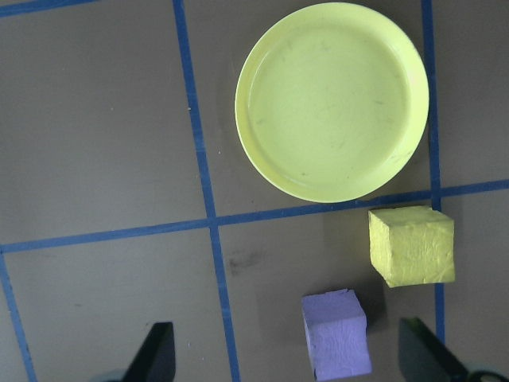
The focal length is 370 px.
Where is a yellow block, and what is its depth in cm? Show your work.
Location: (411, 246)
Opposite edges: (369, 249), (453, 242)
Size in pixels = √((453 − 369)² + (249 − 242)²) = 84 px
True size ≈ 8.3 cm
Depth = focal length × true size / size in pixels = 370 × 8.3 / 84 = 36.6 cm
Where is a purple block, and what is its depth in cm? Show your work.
Location: (337, 335)
Opposite edges: (306, 339), (366, 330)
Size in pixels = √((366 − 306)² + (339 − 330)²) = 61 px
True size ≈ 5.9 cm
Depth = focal length × true size / size in pixels = 370 × 5.9 / 61 = 35.8 cm
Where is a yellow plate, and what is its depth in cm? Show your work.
Location: (332, 99)
Opposite edges: (235, 102), (428, 102)
Size in pixels = 428 − 235 = 193 px
True size ≈ 18.6 cm
Depth = focal length × true size / size in pixels = 370 × 18.6 / 193 = 35.7 cm
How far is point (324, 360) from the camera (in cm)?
35.8
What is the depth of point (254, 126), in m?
0.37
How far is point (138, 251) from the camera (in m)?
0.40
